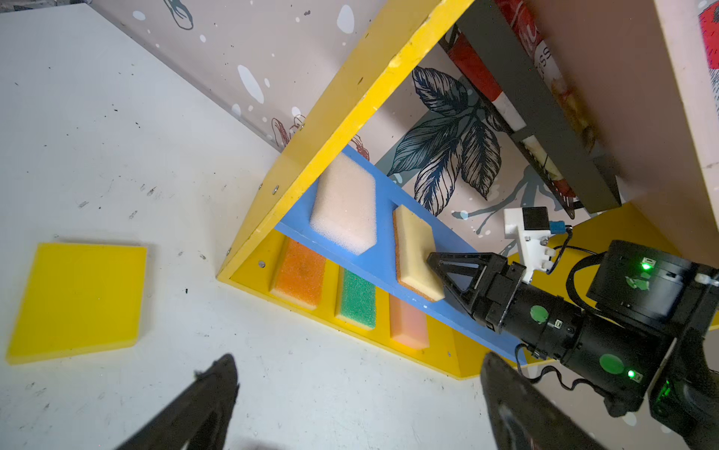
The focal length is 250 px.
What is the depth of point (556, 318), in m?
0.247
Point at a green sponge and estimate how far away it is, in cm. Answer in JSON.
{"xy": [355, 310], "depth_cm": 39.6}
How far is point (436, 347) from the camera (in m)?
0.514
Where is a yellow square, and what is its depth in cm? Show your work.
Location: (78, 316)
Edges: (73, 354), (79, 244)
Size in the image = √((79 − 73)² + (354 − 244)²) = 110 px
Actual size ≈ 8.9 cm
Depth = focal length × actual size ÷ size in the image = 250 × 8.9 ÷ 110 = 20.2 cm
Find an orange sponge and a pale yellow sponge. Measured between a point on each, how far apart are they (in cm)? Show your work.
Orange sponge: pixel (298, 278), depth ≈ 35.3 cm
Pale yellow sponge: pixel (418, 278), depth ≈ 31.0 cm
Gap in the image plane ≈ 15.7 cm
Depth gap = 35.3 − 31.0 = 4.3 cm
Straight-line distance = √(gap in the image plane² + depth gap²) = √(15.7² + 4.3²) = 16.3 cm
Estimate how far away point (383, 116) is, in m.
0.497
